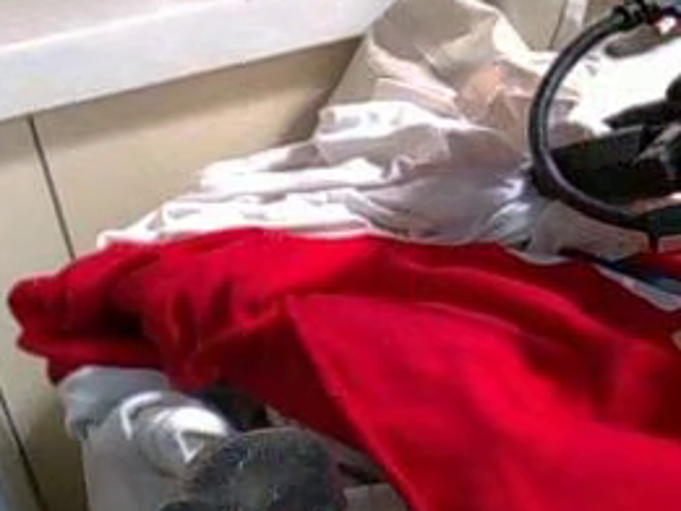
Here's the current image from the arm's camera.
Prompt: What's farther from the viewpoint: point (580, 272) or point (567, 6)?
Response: point (567, 6)

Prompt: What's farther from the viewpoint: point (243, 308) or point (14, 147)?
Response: point (14, 147)

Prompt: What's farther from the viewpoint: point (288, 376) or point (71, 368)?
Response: point (71, 368)

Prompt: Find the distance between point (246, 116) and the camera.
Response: 615 mm

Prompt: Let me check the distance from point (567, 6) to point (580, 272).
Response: 240 mm

